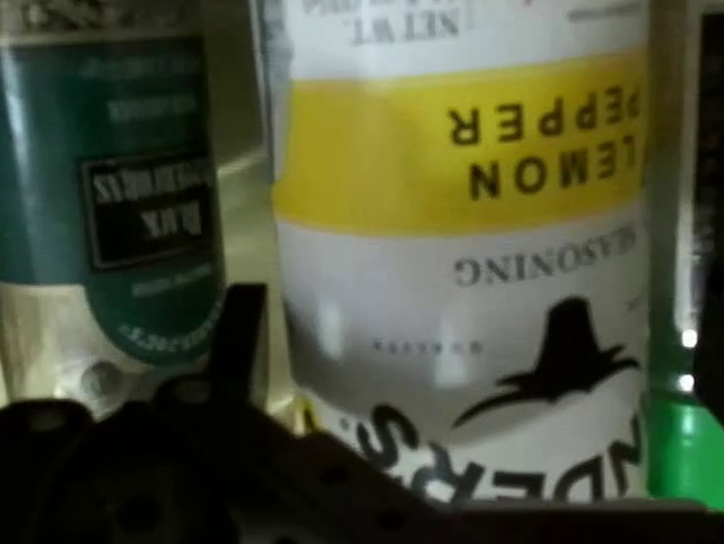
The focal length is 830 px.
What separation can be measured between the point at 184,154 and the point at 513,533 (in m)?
0.080

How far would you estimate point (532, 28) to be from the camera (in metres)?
0.115

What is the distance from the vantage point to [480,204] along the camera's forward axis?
0.397ft

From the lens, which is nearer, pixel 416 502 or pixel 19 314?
pixel 416 502

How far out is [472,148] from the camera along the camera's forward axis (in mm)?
119

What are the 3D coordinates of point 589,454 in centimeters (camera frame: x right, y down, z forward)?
(3.6, 2.9, 13.8)

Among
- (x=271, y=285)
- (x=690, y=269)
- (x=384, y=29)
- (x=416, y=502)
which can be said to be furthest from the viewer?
(x=271, y=285)

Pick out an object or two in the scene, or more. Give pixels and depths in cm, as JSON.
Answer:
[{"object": "white-and-yellow lemon pepper container", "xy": [463, 147], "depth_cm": 11.9}, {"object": "green-labelled pepper jar", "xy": [88, 191], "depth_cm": 12.8}]

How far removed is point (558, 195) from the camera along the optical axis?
0.123 meters

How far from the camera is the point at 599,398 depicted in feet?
0.445

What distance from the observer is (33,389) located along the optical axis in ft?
0.458

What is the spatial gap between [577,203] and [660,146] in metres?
0.046

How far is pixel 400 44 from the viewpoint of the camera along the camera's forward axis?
0.115 m

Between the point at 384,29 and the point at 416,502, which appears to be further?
the point at 384,29

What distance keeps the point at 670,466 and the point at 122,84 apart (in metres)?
0.135

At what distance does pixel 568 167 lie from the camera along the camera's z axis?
0.123 m

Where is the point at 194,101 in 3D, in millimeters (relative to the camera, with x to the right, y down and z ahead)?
(-28, -29, 138)

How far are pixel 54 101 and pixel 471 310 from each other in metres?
0.070
